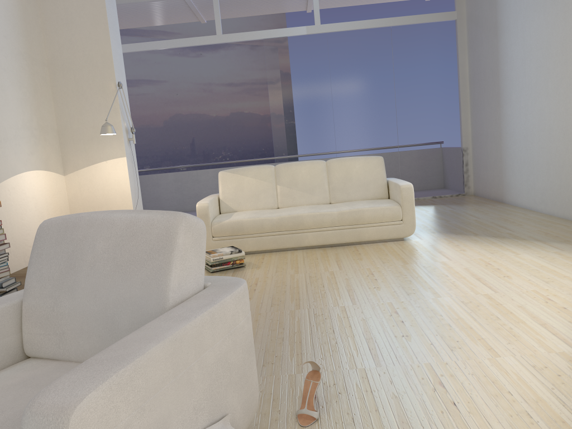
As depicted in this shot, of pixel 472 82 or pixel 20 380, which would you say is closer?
pixel 20 380

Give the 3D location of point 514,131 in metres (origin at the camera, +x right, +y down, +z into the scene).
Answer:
(2.91, -1.06, 6.31)

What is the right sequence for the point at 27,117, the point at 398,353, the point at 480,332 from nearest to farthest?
the point at 398,353, the point at 480,332, the point at 27,117

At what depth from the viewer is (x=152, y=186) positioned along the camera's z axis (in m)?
9.18

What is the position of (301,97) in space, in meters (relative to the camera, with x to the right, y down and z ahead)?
(0.24, -1.85, 7.85)

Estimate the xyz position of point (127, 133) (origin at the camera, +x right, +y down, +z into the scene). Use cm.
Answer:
(-177, -90, 554)

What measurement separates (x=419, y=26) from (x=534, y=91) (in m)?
2.60

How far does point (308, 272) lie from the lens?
4.03 meters

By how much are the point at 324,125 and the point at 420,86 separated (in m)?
1.63

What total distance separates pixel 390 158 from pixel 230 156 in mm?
6650

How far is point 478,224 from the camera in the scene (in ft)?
17.9

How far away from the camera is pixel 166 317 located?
1387 mm

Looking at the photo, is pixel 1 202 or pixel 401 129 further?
pixel 401 129

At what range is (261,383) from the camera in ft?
7.19

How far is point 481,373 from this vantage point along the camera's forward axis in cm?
210

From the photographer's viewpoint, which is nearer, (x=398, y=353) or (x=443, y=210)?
(x=398, y=353)

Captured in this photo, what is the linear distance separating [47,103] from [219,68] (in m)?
8.67

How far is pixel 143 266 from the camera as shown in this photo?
1.56 meters

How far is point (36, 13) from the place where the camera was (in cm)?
515

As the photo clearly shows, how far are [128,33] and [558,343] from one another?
40.2 feet

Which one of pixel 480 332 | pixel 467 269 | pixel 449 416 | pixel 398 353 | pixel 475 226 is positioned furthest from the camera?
pixel 475 226

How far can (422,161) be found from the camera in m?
7.96

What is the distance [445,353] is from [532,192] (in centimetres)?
437
